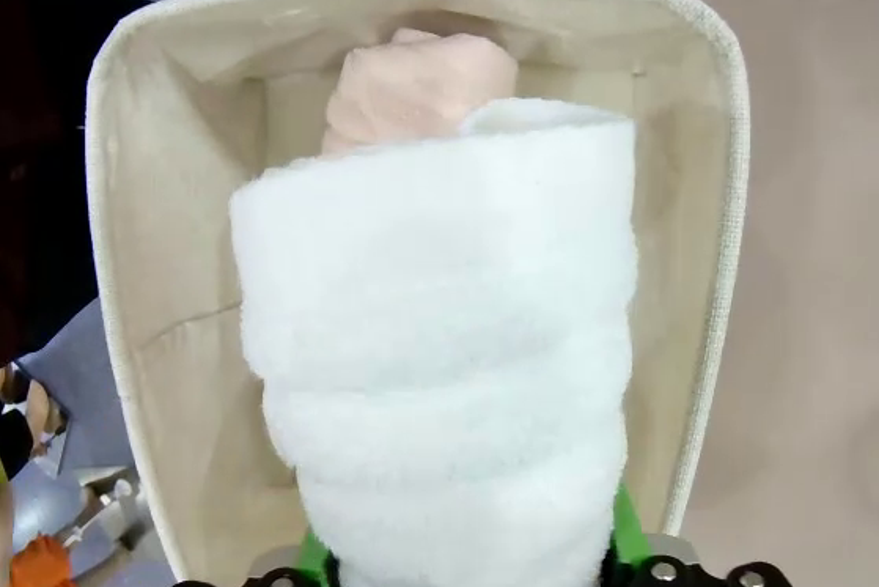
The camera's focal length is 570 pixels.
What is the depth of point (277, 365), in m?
0.089
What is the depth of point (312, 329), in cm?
8.4
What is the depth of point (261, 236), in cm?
8.3
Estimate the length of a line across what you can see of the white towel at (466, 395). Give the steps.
True span ≈ 6.4 cm
Endpoints: (263, 401), (623, 392)
Span in pixels = √((623 - 263)² + (401 - 392)²) = 360 px
